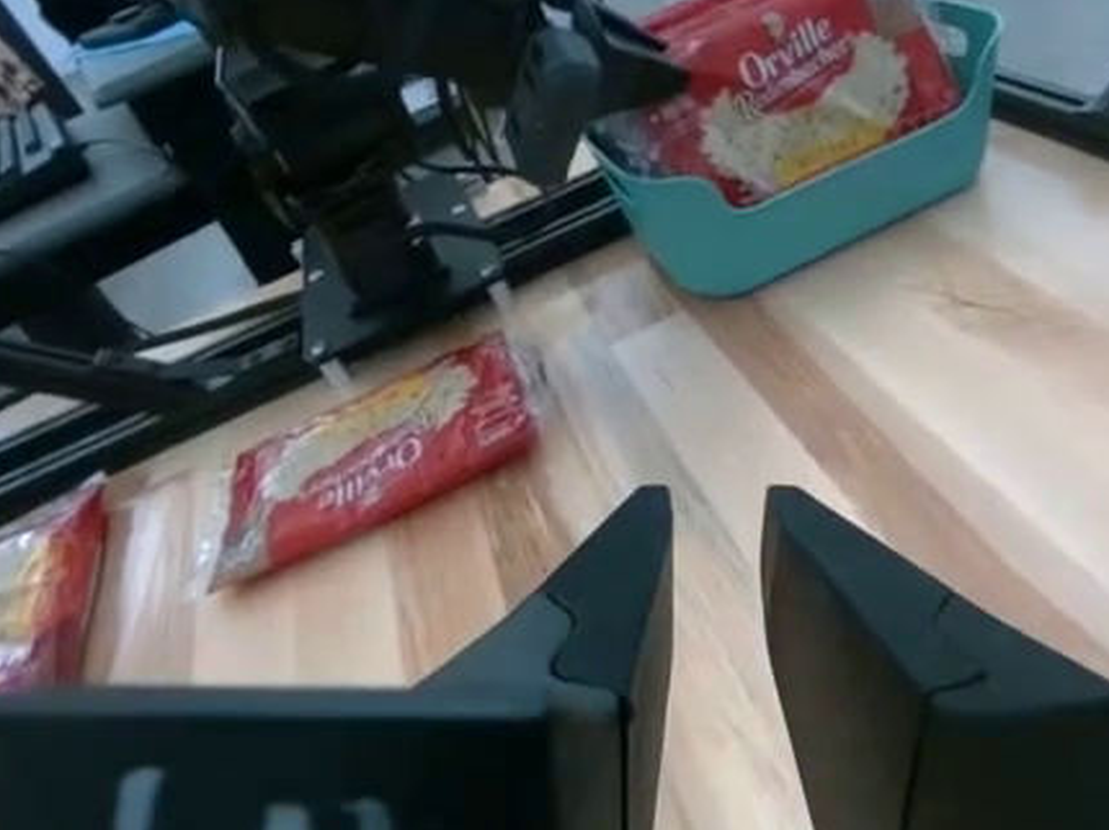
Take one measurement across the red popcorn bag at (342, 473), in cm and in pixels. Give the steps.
True size ≈ 18.0 cm
Endpoints: (206, 539), (534, 382)
Size in the image = √((534 - 206)² + (539 - 382)²) = 364 px
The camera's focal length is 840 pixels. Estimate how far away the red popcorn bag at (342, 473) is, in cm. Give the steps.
Distance = focal length · true size / size in the image = 840 · 18.0 / 364 = 41.5 cm
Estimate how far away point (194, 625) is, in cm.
36.2
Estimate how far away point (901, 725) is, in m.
0.061
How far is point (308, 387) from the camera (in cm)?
49.1
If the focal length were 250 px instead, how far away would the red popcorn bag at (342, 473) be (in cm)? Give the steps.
Distance = focal length · true size / size in the image = 250 · 18.0 / 364 = 12.4 cm
